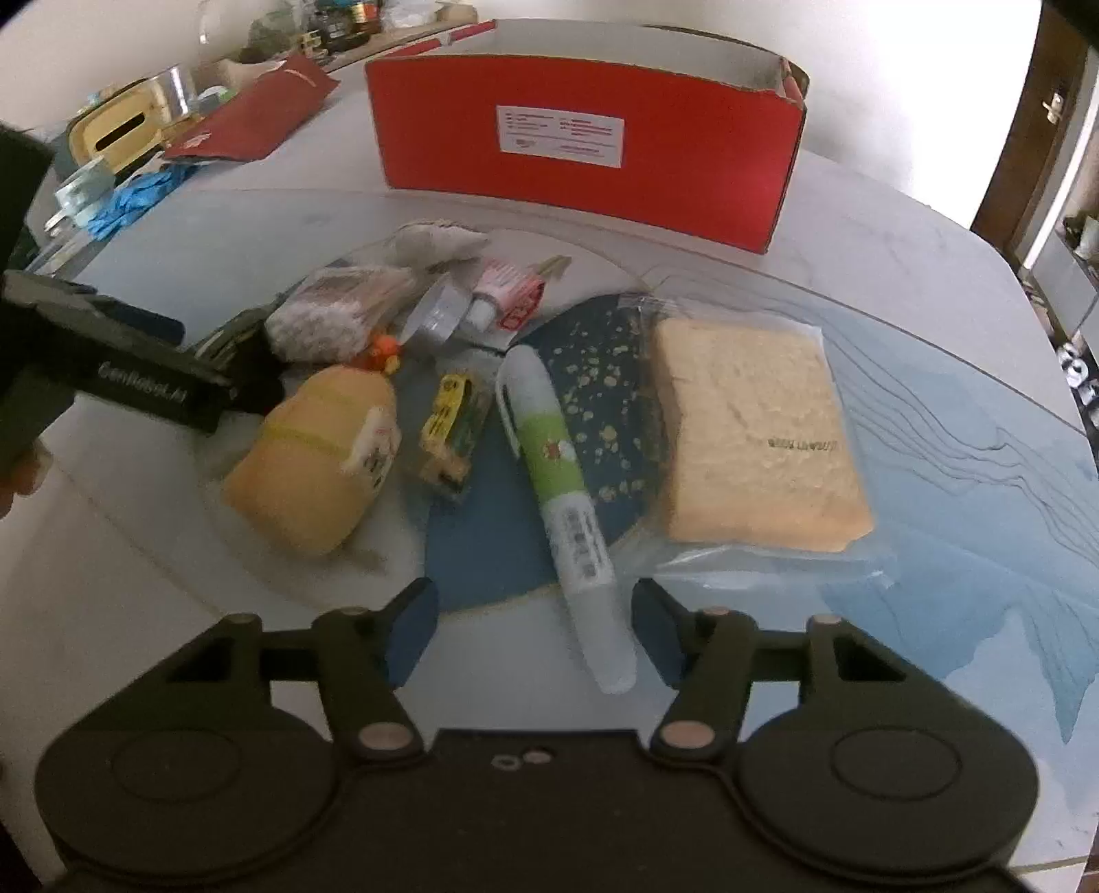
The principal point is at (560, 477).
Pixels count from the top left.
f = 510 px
### Determine the 3D coordinates of the green label in the camera frame, defined as x right, y down, z forward, and express them in cm.
(0.2, -1.2, 18.5)

### Assuming the axes x right, y down, z forward, what is the location of the plastic packet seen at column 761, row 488 in cm relative to the camera?
(7.6, 0.6, 16.4)

